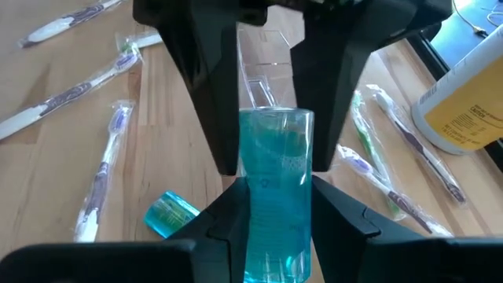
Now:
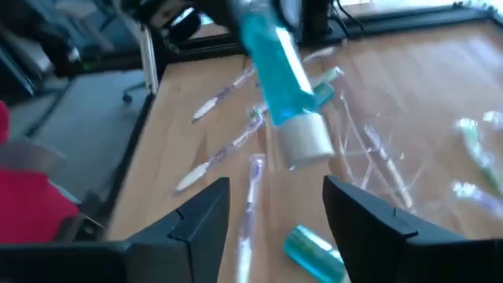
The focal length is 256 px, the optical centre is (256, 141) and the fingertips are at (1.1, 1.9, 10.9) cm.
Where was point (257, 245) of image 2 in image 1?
[109, 219]
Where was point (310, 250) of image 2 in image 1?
[178, 221]
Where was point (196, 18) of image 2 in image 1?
out of view
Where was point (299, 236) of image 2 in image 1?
[167, 204]
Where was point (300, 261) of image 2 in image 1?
[164, 234]
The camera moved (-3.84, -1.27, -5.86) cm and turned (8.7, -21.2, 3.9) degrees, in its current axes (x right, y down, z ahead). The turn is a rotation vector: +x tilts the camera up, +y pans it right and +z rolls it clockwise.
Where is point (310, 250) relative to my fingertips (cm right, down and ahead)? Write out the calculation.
In image 1: (178, 221)
Lens distortion: small
Corrected for the turn = (178, 221) rotated by (-8.7, 21.2, -3.9) degrees = (280, 264)
Disparity in x = 280 - 310 = -30 px
Pixels from centre = 280 - 256 = 24 px
Depth = (focal length * move right - pixels from centre * move ahead) / disparity = (256 * (-3.84) - 24 * (-5.86)) / (-30) = (-983.04 - (-140.64)) / (-30) = -842.4 / (-30) = 28.1 cm
Right of the camera = (x - centre x) * depth / focal length = (310 - 256) * 28.1 / 256 = 5.9 cm
Down from the camera = (y - centre y) * depth / focal length = (250 - 141) * 28.1 / 256 = 12.0 cm
From the fingertips = (right, down, depth) - fingertips = (5.9, 12.0, 28.1) - (1.1, 1.9, 10.9) = (4.8, 10.1, 17.2) cm
Would closing now pinch that exact spot? no
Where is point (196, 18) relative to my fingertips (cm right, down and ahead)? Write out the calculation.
In image 1: out of view, so can't triangulate
Depth by eye ≈ 21.1 cm
Right of the camera = (x - centre x) * depth / focal length = (196 - 256) * 21.1 / 256 = -4.9 cm
Down from the camera = (y - centre y) * depth / focal length = (18 - 141) * 21.1 / 256 = -10.1 cm
From the fingertips = (right, down, depth) - fingertips = (-4.9, -10.1, 21.1) - (1.1, 1.9, 10.9) = (-6.0, -12.0, 10.2) cm
Would closing now pinch that exact spot? no
